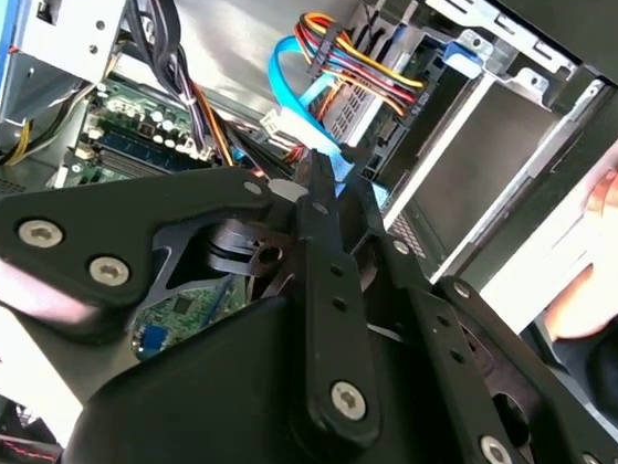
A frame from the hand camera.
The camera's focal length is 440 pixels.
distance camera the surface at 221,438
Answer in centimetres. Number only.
5.9
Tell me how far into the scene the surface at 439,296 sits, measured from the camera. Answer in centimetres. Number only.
11.5
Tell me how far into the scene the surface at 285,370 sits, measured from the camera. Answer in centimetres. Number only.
7.4
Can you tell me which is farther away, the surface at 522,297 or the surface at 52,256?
surface at 522,297
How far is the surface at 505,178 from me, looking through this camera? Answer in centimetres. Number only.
25.0
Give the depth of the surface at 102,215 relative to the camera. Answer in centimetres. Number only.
7.8
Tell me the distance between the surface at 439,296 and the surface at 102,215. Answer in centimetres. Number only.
8.2
